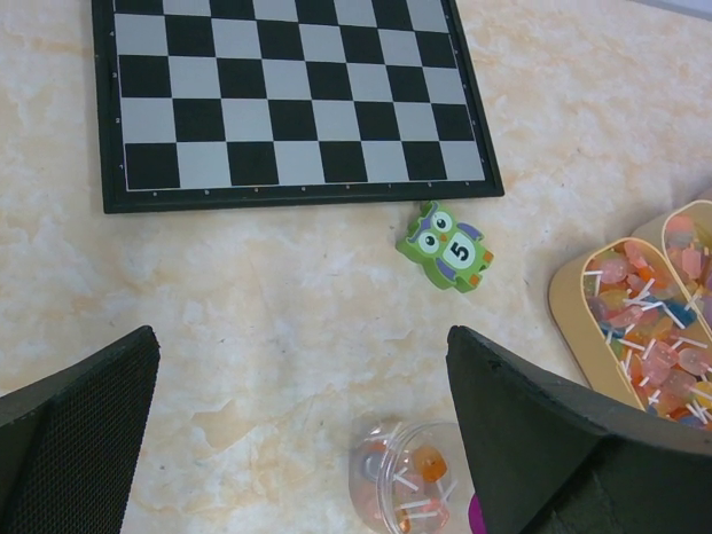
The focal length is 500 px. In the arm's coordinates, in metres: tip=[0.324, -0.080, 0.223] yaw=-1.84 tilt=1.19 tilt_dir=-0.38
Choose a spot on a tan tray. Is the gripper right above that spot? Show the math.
Tan tray: pixel (596, 360)
Where the gripper would land: (225, 392)
Error right in the picture ≈ 0.289 m
Error up in the picture ≈ 0.027 m
Picture right, in the arm's axes = (cos(yaw), sin(yaw)) = (cos(-1.84), sin(-1.84)) = (-0.266, -0.964)
Picture up, in the arm's axes = (-sin(yaw), cos(yaw)) = (0.964, -0.266)
Move = error right * picture right + error up * picture up = 0.289 * (-0.266, -0.964) + 0.027 * (0.964, -0.266) = (-0.051, -0.286) m
New position = tip + move = (0.324, -0.080) + (-0.051, -0.286) = (0.273, -0.366) m
Distance to move = sqrt((-0.051)^2 + (-0.286)^2) = 0.291 m
Lined up (within 0.02 m)? 0.291 >= 0.02, so no
